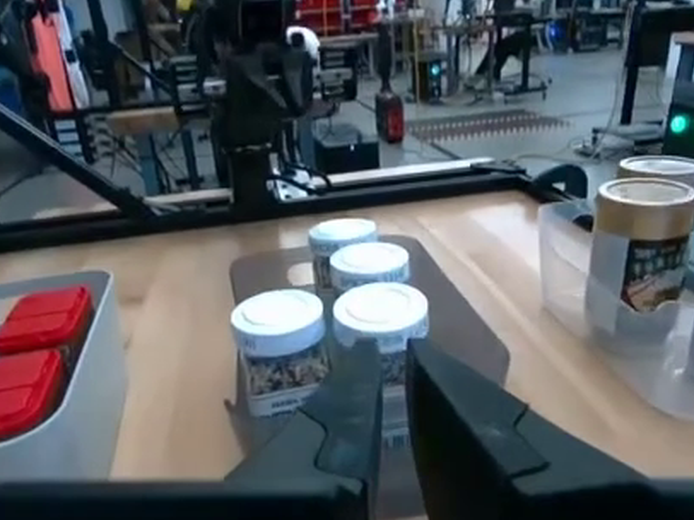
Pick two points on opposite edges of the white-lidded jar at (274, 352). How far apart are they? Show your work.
Physical size ~ 3.9 cm
Endpoints: (242, 359), (322, 343)
Apparent size = sqrt((322 - 242)**2 + (359 - 343)**2) = 82 px
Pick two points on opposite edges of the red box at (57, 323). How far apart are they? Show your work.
Physical size ~ 4.9 cm
Endpoints: (8, 315), (87, 328)
Apparent size = sqrt((87 - 8)**2 + (328 - 315)**2) = 80 px
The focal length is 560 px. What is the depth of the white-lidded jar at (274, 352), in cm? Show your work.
Depth = focal length * physical size / apparent size = 560 * 3.9 / 82 = 26.6 cm
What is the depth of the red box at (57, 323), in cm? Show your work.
Depth = focal length * physical size / apparent size = 560 * 4.9 / 80 = 34.3 cm
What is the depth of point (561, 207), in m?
0.486
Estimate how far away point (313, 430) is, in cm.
7.0
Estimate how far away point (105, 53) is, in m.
2.077
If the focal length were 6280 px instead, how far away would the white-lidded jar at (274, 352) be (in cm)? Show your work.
Depth = focal length * physical size / apparent size = 6280 * 3.9 / 82 = 298.7 cm
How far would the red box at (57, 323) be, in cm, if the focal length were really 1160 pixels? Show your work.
Depth = focal length * physical size / apparent size = 1160 * 4.9 / 80 = 71.0 cm
